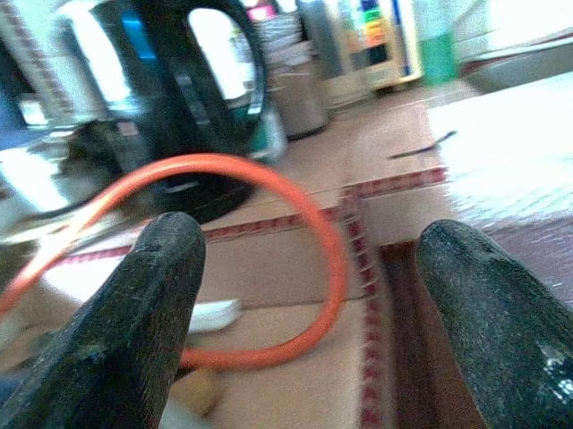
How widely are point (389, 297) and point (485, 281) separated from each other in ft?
1.067

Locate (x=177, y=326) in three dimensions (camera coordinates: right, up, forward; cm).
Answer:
(-2.5, -2.4, 8.0)

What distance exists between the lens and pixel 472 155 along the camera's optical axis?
13.32 inches

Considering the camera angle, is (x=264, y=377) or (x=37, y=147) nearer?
(x=264, y=377)

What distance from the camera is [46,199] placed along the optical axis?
0.463 meters

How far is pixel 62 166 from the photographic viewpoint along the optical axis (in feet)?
1.494

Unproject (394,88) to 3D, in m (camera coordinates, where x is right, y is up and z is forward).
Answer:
(0.202, 0.251, 0.689)

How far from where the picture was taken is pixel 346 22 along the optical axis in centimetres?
61.8

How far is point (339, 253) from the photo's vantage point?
29.5 cm

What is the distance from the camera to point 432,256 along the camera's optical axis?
95mm

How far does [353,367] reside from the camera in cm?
31.7

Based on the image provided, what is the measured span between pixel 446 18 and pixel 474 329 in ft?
2.211

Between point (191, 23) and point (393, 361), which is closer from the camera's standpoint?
point (393, 361)

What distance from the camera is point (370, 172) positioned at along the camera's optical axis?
41.1 cm

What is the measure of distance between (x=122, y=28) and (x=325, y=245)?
28.8 cm

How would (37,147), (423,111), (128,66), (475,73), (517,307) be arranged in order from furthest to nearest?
(475,73)
(423,111)
(37,147)
(128,66)
(517,307)

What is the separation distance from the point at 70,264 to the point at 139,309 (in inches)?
18.37

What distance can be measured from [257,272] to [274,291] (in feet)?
0.098

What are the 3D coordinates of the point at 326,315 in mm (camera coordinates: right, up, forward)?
(33, -87, 321)

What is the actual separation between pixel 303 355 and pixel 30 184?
1.315ft

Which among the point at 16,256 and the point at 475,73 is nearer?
the point at 16,256

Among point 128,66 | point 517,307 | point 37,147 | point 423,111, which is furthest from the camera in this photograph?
point 423,111

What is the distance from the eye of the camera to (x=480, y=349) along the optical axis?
74 mm
